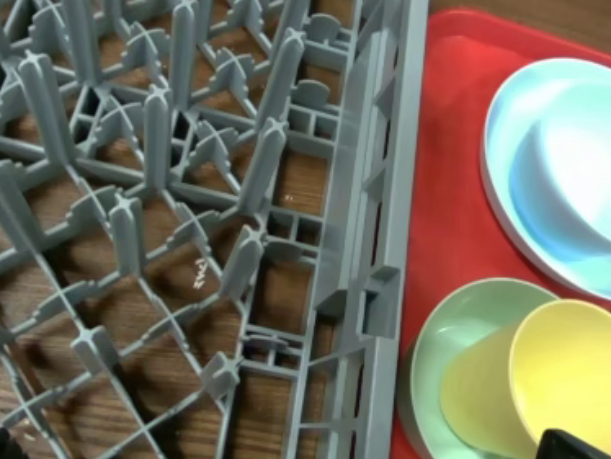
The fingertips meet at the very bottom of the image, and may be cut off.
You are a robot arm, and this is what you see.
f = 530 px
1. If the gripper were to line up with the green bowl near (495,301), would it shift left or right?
Right
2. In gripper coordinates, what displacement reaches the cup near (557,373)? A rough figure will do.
Right 14 centimetres, then down 10 centimetres, then forward 15 centimetres
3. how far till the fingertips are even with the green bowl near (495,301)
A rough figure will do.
19 centimetres
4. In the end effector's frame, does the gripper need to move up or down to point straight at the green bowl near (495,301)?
Down
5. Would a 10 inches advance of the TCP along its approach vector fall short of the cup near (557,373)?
No
